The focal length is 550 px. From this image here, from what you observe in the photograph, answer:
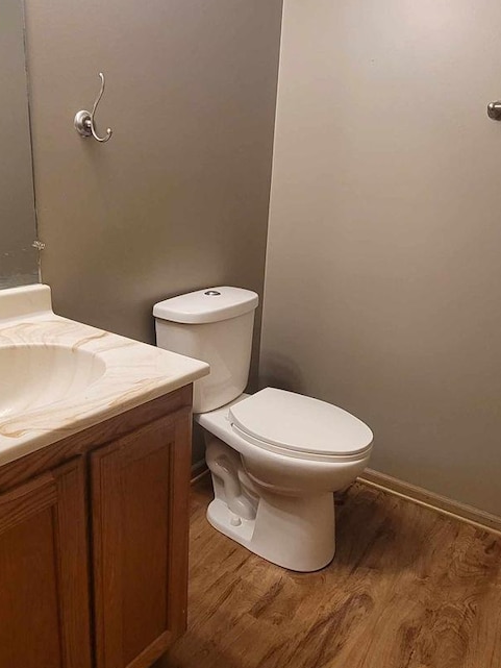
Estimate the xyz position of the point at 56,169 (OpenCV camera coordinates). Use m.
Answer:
(-0.48, -0.41, 1.38)

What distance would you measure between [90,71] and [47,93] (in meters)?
0.14

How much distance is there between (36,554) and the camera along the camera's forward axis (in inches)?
35.6

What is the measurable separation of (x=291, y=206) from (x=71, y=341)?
1179mm

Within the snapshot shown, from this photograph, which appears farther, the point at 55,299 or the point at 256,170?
the point at 256,170

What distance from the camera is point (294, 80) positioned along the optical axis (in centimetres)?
202

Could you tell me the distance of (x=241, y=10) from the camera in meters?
1.80

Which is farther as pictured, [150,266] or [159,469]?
[150,266]

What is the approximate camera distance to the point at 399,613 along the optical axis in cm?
157

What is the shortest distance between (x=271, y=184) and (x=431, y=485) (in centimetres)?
131

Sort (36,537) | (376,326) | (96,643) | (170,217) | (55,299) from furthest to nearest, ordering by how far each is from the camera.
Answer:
(376,326)
(170,217)
(55,299)
(96,643)
(36,537)

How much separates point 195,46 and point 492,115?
931 millimetres

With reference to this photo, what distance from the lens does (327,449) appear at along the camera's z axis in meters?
1.55

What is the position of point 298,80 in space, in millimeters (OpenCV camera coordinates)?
(178, -934, 2012)

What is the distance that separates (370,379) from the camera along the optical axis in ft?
6.91

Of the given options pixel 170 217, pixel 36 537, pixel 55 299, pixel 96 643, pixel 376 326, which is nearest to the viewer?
pixel 36 537

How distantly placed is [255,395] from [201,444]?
0.42 metres

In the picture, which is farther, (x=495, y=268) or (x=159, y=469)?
(x=495, y=268)

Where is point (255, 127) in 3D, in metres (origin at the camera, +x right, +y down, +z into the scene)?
(0.02, -0.75, 2.00)

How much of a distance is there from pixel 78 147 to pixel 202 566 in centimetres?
127

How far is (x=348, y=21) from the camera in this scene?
6.09 ft

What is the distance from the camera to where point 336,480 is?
1.57m

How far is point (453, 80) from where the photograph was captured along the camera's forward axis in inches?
66.9
